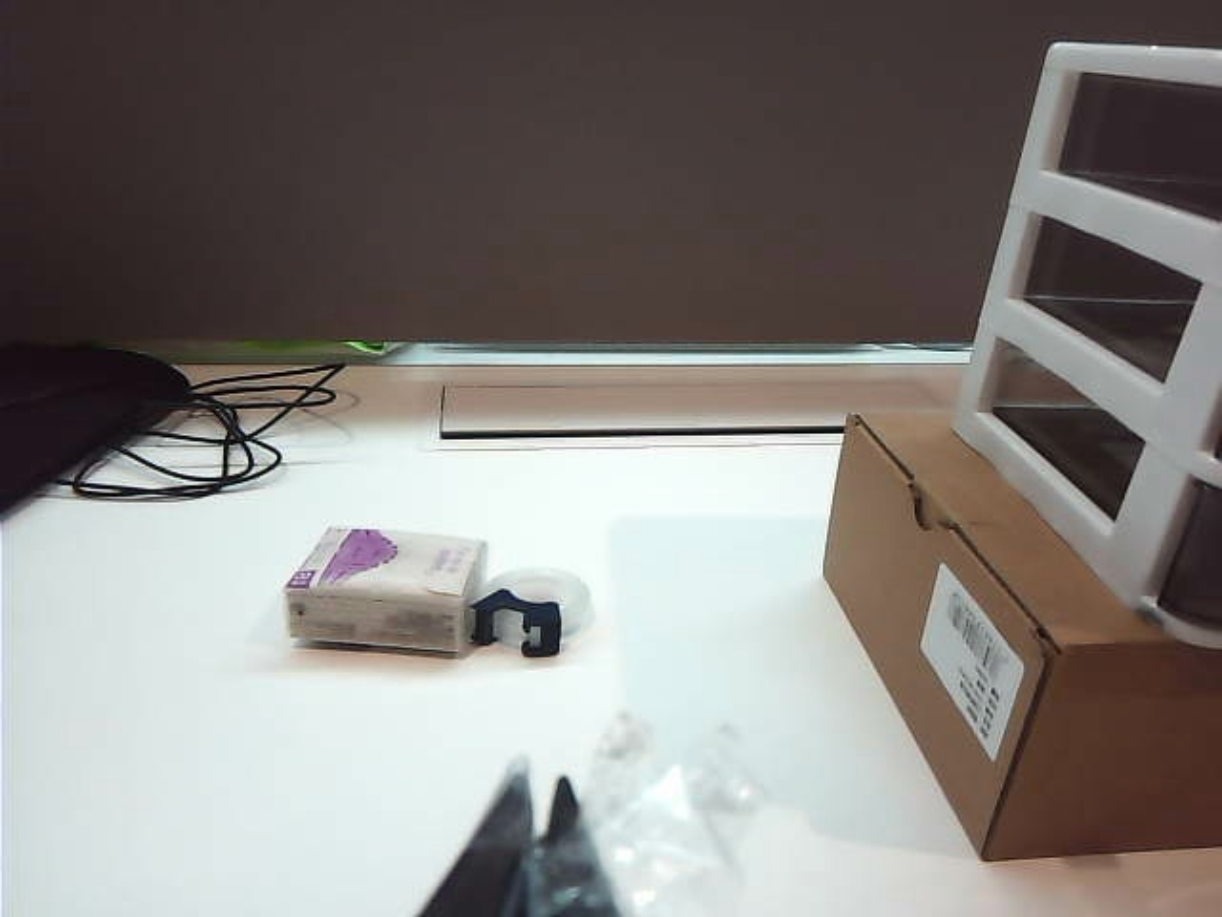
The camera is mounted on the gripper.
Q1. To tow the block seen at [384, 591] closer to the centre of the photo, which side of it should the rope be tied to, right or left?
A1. Right.

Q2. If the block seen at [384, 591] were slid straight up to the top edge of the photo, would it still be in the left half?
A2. Yes.

